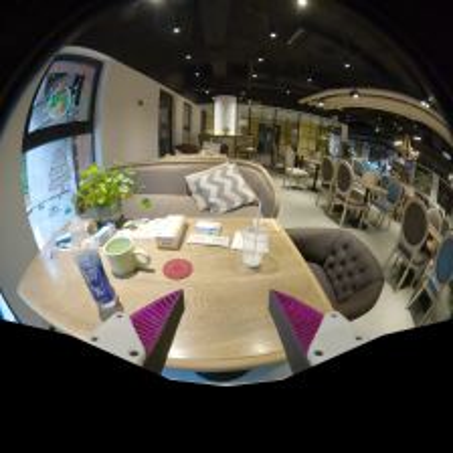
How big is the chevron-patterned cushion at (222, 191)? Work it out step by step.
True size ~ 35.5 cm
Edge pixels: (204, 199), (243, 182)
Apparent size = sqrt((243 - 204)**2 + (199 - 182)**2) = 43 px
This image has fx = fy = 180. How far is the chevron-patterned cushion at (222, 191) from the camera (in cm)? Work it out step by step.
Distance from the camera = focal length * true size / apparent size = 180 * 35.5 / 43 = 148.6 cm
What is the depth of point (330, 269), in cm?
85.4
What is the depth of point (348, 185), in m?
2.06
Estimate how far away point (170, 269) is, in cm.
49.7
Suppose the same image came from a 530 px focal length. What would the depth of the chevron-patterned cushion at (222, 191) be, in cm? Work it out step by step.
Distance from the camera = focal length * true size / apparent size = 530 * 35.5 / 43 = 437.6 cm
